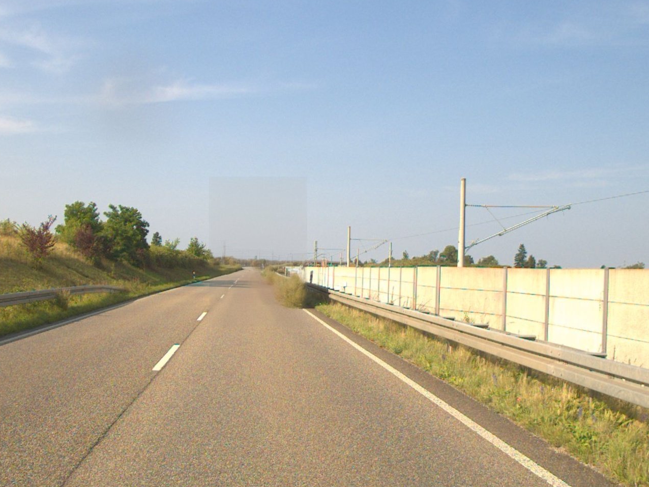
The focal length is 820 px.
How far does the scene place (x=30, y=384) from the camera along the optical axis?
34.8 feet

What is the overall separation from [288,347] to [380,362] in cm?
306

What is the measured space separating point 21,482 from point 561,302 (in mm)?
27112

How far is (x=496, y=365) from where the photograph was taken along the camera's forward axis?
1227cm

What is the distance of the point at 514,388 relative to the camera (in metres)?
9.92

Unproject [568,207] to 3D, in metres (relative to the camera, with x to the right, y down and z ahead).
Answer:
(12.66, -1.75, 43.70)

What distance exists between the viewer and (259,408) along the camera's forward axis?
903cm

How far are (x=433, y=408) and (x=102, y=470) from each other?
168 inches

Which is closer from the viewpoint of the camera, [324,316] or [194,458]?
[194,458]

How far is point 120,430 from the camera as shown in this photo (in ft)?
25.1

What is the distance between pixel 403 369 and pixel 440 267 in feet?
94.4

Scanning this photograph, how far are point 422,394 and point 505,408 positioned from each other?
4.68ft

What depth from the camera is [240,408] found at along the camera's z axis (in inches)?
353

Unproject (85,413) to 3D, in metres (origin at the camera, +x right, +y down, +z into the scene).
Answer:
(-2.51, 1.70, 8.44)

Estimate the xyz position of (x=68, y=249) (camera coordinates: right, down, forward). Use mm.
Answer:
(-18586, 365, 58687)

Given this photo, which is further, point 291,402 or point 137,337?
point 137,337

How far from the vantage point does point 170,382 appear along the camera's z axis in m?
10.9

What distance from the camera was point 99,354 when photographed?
47.3ft

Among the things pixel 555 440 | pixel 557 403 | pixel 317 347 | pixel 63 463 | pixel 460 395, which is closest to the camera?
pixel 63 463

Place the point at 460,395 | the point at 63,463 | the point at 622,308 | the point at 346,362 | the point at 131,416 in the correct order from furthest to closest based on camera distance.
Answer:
1. the point at 622,308
2. the point at 346,362
3. the point at 460,395
4. the point at 131,416
5. the point at 63,463

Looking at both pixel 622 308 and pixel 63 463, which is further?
pixel 622 308

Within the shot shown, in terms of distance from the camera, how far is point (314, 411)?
29.3ft

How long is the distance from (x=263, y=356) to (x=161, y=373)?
2914mm
